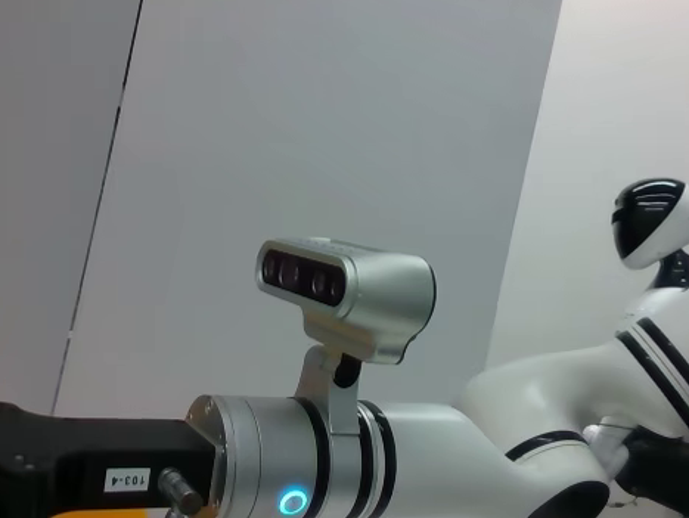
What distance is there between the surface at x=369, y=145 and the surface at x=621, y=167?
(1) 10 feet
(2) 3 feet
(3) 2 feet
(4) 6 feet
(4) 6 feet
What's the depth of the surface at x=160, y=393 in this frame?
(1) 5 feet
(2) 3 feet
(3) 1 foot
(4) 2 feet
(2) 3 feet
Tell me how far into the scene the surface at x=633, y=8 sits, measured from the camera.
(1) 4 feet
(2) 8 feet
(2) 8 feet
the camera and the surface at x=621, y=167 less than 14 feet apart?
(1) Yes
(2) No
(1) Yes
Given the surface at x=369, y=145 and the surface at x=555, y=133, return the one closer to the camera.
(1) the surface at x=555, y=133
(2) the surface at x=369, y=145
(2) the surface at x=369, y=145
Any idea how far the surface at x=518, y=335 is from the surface at x=555, y=133?
(1) 3 feet
(2) 2 feet
(3) 5 feet
(2) 2 feet
i need the depth for the surface at x=518, y=335
(1) 8 feet
(2) 14 feet
(1) 8 feet
Estimate how far the surface at x=633, y=8 lies from the surface at x=160, y=393 in the physical scene.
(1) 7 feet
(2) 4 feet
(3) 3 feet
(1) 7 feet
